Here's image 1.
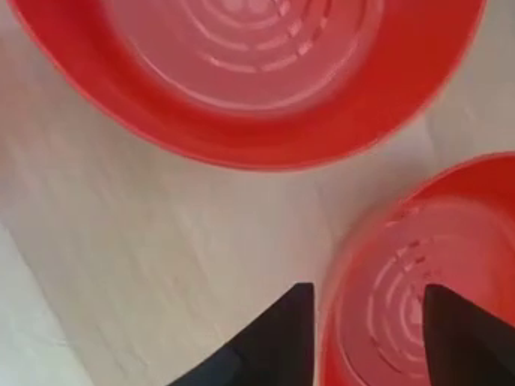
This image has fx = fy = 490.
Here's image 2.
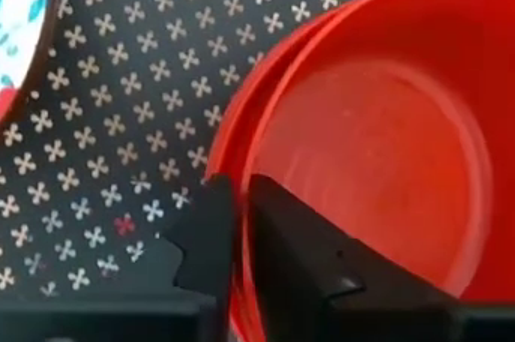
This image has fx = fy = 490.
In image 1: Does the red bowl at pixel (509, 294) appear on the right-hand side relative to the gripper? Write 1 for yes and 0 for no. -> 1
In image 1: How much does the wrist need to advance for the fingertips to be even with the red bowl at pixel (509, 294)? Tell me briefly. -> About 2.9 inches along the axis.
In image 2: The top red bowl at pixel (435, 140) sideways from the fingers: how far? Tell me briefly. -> Probably 2.7 inches to the right.
